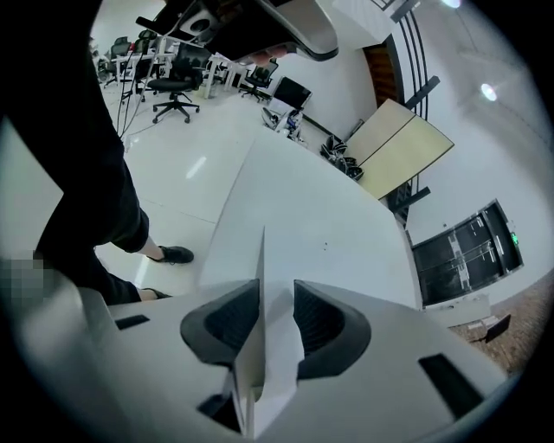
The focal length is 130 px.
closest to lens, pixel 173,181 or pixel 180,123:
pixel 173,181
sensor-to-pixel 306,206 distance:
21 cm
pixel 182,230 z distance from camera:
76 cm
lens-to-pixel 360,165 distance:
223 cm
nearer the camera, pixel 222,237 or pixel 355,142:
pixel 222,237
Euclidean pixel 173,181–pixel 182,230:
44 cm
